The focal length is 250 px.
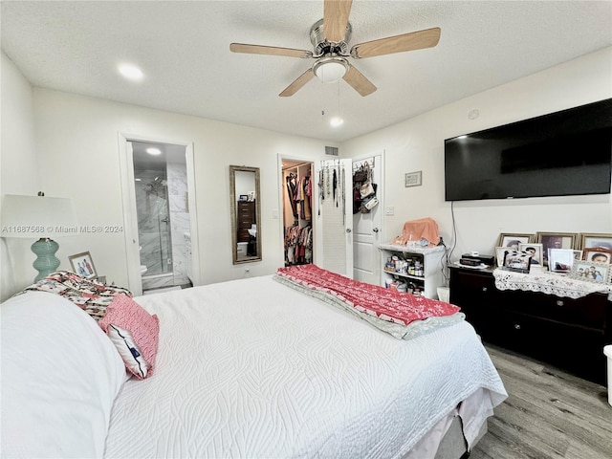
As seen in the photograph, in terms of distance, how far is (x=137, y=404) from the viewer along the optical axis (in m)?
0.79

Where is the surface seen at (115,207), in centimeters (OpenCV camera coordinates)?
(-204, -24, 265)

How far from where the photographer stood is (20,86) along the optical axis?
203 cm

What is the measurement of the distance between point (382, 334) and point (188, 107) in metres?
2.98

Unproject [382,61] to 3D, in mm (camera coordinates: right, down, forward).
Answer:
(624, -1361, 2008)

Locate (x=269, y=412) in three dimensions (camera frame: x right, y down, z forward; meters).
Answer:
(-0.11, 0.55, 0.75)

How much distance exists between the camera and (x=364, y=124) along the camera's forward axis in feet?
11.4

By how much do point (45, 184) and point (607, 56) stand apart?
16.1ft

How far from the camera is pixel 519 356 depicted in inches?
84.4

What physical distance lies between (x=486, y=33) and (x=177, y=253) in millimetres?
5029

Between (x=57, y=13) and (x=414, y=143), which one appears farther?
(x=414, y=143)

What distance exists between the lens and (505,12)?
1.57 m

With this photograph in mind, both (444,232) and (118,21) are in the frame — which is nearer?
(118,21)

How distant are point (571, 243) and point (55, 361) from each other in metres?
3.26

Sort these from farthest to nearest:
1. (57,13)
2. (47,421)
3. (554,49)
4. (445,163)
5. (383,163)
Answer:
(383,163) → (445,163) → (554,49) → (57,13) → (47,421)

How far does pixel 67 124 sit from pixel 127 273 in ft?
5.16

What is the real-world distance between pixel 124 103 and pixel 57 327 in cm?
277

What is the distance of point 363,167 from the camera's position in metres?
3.91

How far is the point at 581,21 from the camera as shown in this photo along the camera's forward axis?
1.65m

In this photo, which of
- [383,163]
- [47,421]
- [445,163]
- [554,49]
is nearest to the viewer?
[47,421]

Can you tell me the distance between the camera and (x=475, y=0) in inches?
57.8

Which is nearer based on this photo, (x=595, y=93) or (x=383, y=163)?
(x=595, y=93)

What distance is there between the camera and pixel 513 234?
243 centimetres
